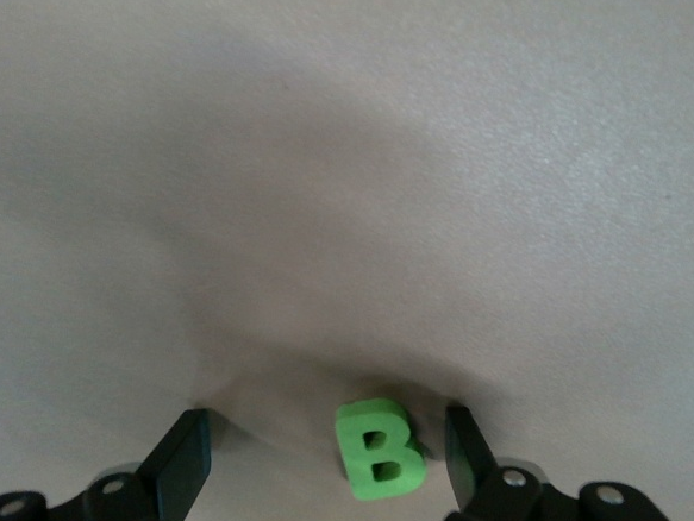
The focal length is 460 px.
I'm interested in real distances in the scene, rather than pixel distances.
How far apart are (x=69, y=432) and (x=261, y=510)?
0.068m

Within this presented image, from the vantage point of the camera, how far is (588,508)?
0.095 m

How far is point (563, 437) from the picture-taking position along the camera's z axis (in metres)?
0.145

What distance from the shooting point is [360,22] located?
0.118 meters

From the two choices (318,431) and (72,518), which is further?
(318,431)

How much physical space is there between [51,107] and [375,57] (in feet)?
0.293

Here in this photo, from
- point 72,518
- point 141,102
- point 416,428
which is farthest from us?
point 416,428

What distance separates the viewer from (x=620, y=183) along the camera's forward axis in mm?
125

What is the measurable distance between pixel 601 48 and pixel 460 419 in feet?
0.362

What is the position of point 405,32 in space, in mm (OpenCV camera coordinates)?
(15, -59, 118)

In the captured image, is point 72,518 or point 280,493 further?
point 280,493

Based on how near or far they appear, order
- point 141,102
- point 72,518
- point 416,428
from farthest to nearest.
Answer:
point 416,428 → point 141,102 → point 72,518

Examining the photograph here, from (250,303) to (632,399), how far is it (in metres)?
0.122

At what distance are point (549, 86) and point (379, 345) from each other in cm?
8.7

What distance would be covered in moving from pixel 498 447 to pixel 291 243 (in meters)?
0.093

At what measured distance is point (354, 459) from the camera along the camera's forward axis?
0.467 ft

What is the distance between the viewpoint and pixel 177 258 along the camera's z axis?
0.136 metres

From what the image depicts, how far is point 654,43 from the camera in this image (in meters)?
0.116

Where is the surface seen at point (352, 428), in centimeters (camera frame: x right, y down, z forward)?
(0.2, 5.1, 14.0)

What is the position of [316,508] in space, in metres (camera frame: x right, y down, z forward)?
(-0.010, 0.084, 0.156)

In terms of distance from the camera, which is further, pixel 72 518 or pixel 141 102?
pixel 141 102

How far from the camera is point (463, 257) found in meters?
0.132

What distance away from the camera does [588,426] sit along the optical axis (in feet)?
0.473
